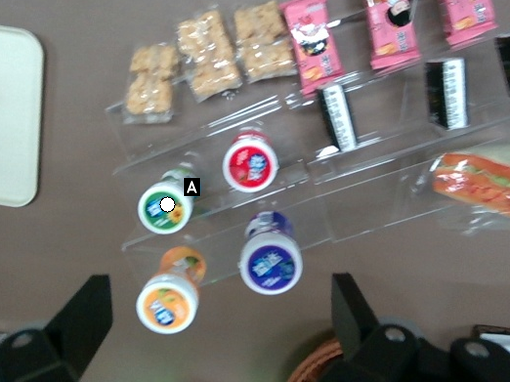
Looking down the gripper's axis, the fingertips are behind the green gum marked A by 0.245 m.
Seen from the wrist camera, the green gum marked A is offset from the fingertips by 0.078 m to the left.
